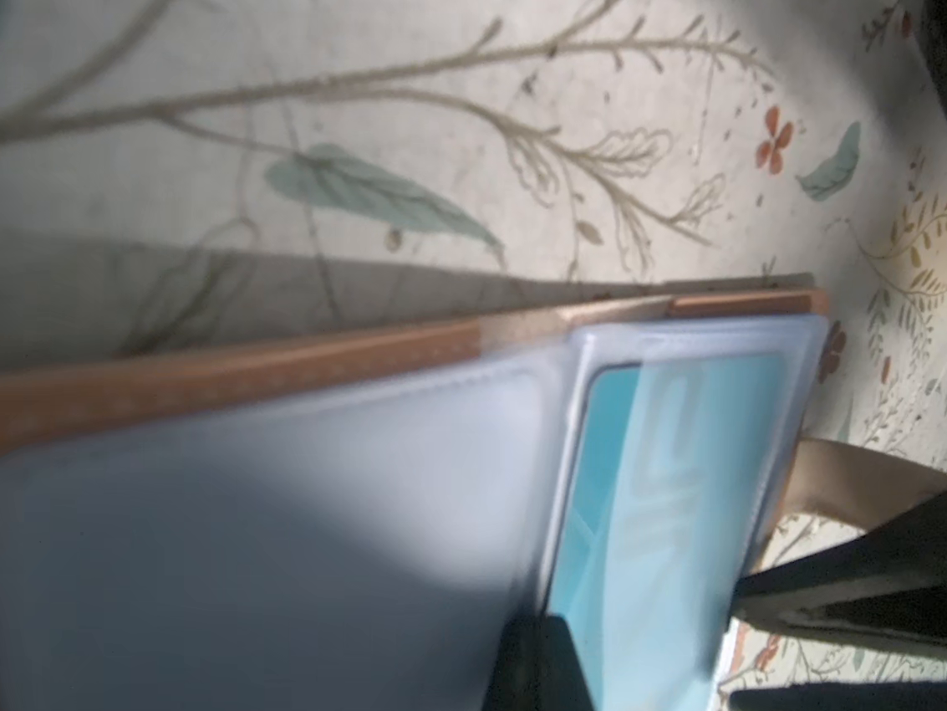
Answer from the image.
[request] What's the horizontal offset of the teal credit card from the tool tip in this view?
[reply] 29 mm right.
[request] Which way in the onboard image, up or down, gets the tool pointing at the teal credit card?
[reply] Up.
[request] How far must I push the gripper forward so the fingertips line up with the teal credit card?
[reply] 28 mm.
